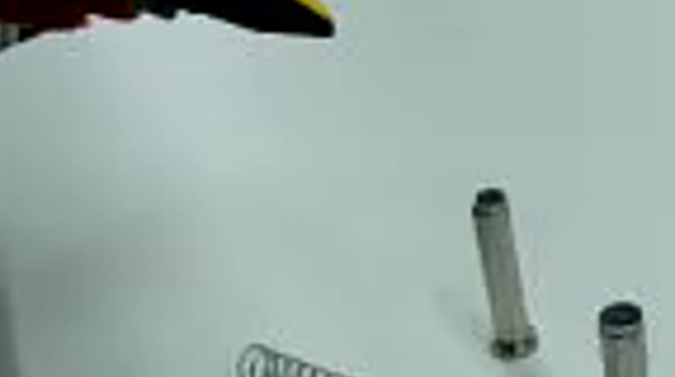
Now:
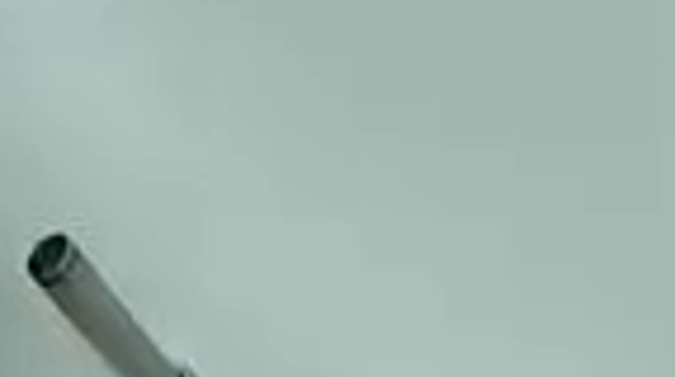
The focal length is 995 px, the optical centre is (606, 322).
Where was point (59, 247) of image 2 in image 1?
[493, 198]
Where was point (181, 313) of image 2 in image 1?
[525, 295]
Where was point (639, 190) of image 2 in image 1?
out of view
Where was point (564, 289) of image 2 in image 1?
out of view
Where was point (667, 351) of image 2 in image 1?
out of view
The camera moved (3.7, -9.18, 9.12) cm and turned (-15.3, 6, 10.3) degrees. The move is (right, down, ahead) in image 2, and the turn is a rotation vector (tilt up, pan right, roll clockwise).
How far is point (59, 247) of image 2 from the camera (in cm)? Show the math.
In image 1: (493, 198)
Lens distortion: too large to triangulate
Depth by eye: about 18.4 cm
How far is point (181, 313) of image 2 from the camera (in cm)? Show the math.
In image 1: (525, 295)
Lens distortion: too large to triangulate
Depth by eye: about 24.7 cm
